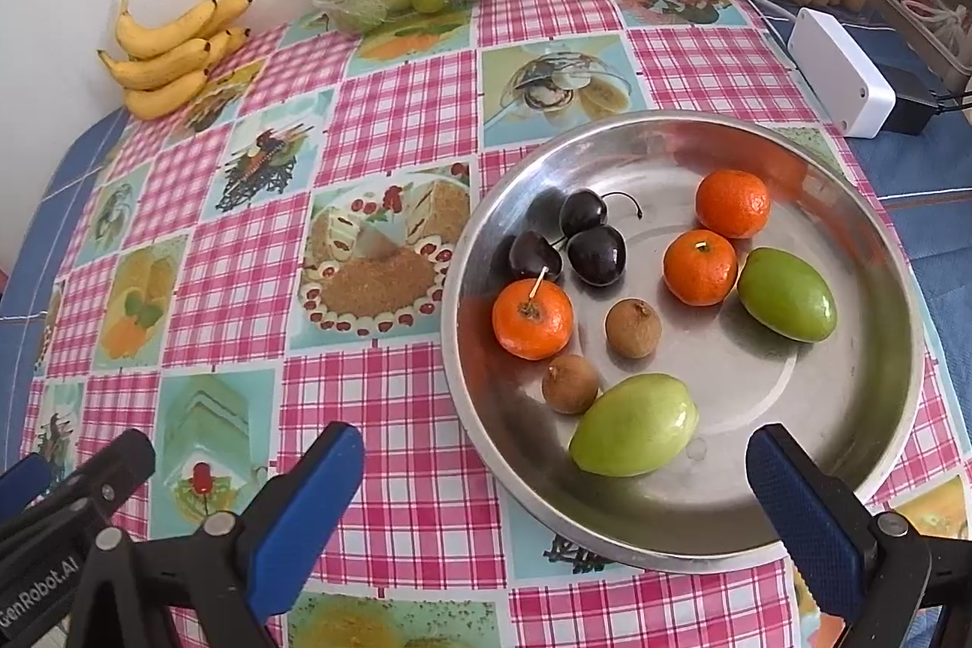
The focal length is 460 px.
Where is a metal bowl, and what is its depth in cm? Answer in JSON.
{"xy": [844, 396], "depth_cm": 19.5}
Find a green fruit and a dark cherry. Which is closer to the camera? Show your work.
Green fruit: at (645, 420), depth ~ 17.1 cm
Dark cherry: at (594, 251), depth ~ 22.5 cm
Compare the depths: 17.1 < 22.5
Closer to the camera: green fruit
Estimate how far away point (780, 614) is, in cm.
15.0
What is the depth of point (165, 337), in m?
0.250
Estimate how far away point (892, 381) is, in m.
0.178
